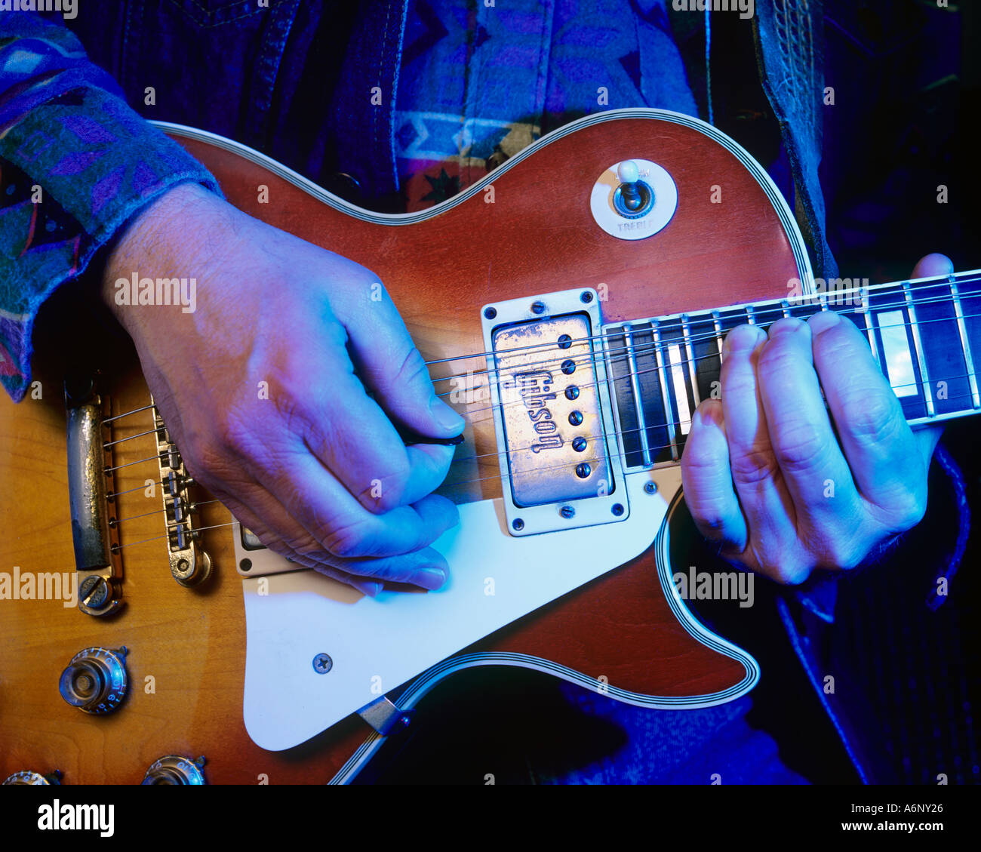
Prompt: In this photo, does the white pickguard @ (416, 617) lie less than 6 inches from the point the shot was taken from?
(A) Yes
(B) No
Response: (B)

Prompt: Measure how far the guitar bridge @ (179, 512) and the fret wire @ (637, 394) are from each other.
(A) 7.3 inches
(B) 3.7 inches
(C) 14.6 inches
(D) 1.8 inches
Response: (A)

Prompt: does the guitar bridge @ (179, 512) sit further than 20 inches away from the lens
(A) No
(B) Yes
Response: (A)

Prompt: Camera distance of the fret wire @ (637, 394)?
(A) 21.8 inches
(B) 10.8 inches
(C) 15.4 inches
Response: (B)

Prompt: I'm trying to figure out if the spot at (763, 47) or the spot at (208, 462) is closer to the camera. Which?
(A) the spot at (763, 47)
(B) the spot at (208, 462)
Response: (B)

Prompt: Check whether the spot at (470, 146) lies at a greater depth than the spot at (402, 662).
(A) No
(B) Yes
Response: (B)

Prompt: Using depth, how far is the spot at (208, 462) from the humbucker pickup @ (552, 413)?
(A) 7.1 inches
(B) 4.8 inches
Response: (B)

